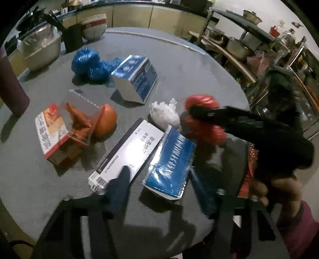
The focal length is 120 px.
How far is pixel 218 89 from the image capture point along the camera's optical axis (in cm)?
28.6

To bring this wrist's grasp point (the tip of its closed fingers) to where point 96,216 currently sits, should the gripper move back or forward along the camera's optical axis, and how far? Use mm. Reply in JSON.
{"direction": "back", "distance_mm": 77}

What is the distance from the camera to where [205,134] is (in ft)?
0.535

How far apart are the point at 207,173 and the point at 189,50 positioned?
439 millimetres

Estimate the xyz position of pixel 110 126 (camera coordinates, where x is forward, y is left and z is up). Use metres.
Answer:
(0.164, 0.069, 0.015)

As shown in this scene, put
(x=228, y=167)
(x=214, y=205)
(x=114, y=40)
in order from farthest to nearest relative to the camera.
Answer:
(x=114, y=40)
(x=228, y=167)
(x=214, y=205)

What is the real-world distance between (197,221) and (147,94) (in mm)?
233

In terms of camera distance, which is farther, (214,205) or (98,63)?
(98,63)

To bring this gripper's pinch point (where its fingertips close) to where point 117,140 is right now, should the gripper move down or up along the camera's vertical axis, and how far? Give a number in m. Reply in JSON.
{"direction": "up", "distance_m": 0.029}

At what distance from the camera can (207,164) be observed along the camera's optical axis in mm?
186

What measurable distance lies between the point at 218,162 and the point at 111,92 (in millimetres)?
235

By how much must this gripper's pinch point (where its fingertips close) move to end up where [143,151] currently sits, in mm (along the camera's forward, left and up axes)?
(28, 21, 16)

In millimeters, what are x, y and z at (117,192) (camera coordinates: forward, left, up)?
(79, 30, -41)

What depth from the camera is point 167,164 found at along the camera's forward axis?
0.386 feet

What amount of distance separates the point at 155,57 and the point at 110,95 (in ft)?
0.648

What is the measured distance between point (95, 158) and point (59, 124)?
0.233 ft

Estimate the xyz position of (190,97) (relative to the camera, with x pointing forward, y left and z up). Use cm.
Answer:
(17.6, -4.8, 6.1)

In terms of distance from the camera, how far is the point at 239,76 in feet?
2.263

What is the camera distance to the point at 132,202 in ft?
0.465

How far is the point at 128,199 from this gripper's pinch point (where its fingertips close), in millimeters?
64

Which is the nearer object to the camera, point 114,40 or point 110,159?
point 110,159

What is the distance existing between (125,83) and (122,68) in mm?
37

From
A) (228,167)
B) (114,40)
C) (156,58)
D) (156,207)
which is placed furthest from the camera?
(114,40)

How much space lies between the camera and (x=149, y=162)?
0.171 metres

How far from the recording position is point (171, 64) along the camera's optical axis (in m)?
0.296

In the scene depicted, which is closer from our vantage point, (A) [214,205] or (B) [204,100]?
(A) [214,205]

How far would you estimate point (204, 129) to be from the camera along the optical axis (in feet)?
0.532
